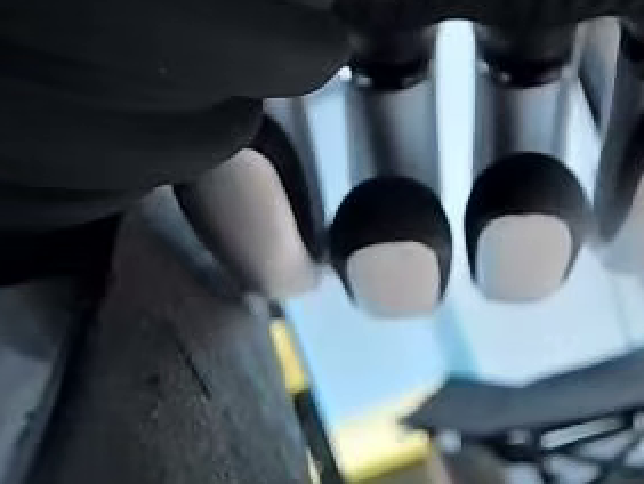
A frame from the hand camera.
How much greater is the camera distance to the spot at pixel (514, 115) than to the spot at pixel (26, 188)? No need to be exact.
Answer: Approximately 4cm.
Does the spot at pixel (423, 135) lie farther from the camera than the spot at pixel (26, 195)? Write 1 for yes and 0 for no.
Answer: 1
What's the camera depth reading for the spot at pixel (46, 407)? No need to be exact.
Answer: Close to 6cm.
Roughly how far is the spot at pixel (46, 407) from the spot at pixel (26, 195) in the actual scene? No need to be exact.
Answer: About 2cm.
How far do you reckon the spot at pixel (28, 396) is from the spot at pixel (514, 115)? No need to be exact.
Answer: Around 8cm.
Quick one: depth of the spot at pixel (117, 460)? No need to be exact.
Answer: The depth is 7cm.
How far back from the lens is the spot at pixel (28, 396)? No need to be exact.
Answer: That's 9cm.
